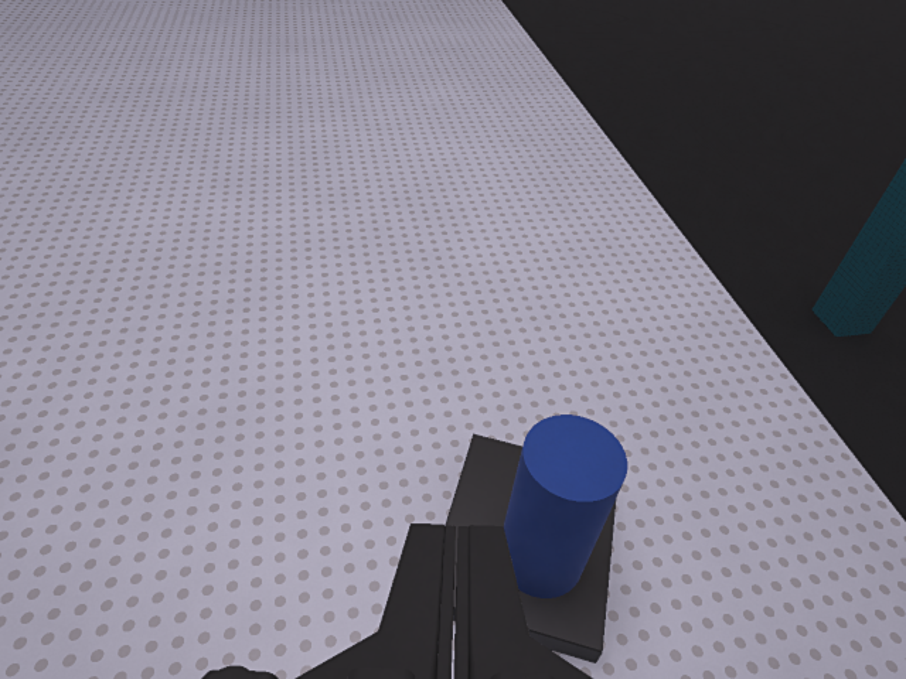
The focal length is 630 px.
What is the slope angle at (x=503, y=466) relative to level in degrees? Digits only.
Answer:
0
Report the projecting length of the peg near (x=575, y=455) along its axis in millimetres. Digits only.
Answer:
61
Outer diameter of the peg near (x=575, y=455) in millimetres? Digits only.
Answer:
30
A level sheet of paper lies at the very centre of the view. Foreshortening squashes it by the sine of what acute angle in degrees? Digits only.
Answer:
44
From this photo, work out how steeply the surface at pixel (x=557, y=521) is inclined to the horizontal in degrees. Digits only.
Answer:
90
